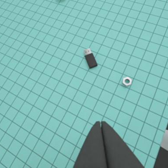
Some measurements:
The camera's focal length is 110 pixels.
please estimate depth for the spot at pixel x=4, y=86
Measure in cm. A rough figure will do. 21 cm
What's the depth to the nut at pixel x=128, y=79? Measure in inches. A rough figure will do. 7 in
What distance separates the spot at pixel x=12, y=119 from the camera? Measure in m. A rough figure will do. 0.19 m
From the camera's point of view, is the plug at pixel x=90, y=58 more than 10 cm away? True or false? True
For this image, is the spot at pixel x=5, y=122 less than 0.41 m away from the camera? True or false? True
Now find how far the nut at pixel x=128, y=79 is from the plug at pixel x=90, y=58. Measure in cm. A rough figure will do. 7 cm
